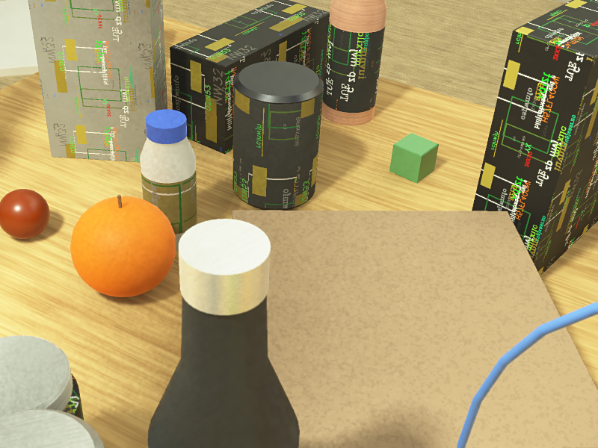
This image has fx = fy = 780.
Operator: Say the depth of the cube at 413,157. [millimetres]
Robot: 712 millimeters, roughly.
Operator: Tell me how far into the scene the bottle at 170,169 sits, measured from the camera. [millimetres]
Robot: Roughly 580 millimeters.
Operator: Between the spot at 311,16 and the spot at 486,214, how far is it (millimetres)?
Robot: I'd say 332 millimeters.
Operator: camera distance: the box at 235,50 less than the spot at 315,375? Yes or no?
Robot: No.
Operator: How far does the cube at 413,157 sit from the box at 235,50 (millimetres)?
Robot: About 193 millimeters apart.
